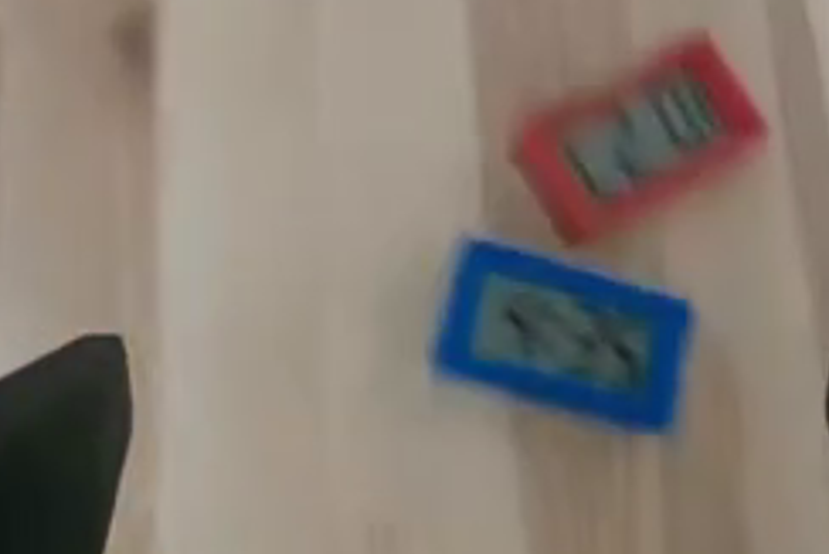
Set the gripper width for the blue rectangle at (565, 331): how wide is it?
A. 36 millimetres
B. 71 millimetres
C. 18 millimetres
A

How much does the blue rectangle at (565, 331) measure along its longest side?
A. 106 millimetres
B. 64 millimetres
B

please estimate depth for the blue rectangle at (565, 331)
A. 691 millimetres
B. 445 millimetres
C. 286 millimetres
C

